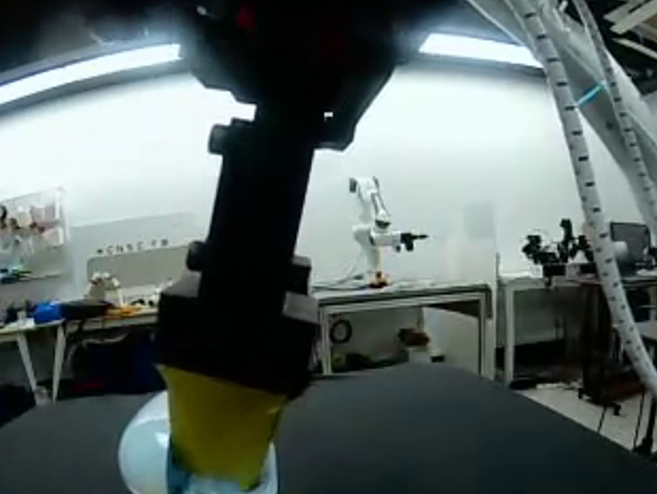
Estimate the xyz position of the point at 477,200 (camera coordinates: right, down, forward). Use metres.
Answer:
(1.141, -0.385, 3.282)

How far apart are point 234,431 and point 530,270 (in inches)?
134.78

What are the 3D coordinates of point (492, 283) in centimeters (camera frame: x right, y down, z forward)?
(111.4, 19.9, 288.2)

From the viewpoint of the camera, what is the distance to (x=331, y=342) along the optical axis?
277.0 cm

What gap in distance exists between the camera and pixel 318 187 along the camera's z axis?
310.0 cm

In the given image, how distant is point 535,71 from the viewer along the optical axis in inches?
140.78

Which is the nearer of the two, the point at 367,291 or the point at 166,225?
the point at 367,291

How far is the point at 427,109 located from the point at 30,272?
3.226 m

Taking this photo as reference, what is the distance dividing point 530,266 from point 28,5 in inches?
166.04

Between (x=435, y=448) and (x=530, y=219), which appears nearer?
(x=435, y=448)

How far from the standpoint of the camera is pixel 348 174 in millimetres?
3148

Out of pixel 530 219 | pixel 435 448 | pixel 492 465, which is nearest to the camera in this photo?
pixel 492 465

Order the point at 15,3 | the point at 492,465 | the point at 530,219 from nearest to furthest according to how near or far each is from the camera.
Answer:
the point at 492,465
the point at 15,3
the point at 530,219

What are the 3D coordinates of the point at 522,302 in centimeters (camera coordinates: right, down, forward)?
(157.9, 37.0, 336.7)

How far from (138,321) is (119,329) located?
0.309 meters

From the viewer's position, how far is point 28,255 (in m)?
2.753

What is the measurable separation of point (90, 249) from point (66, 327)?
72.9 cm

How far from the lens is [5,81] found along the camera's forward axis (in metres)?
2.375

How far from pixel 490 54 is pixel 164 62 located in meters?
2.464

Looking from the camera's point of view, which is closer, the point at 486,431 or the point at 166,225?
the point at 486,431

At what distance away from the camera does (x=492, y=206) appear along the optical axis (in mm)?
3034

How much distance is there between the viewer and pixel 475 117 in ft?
11.183

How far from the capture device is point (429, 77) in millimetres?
3377
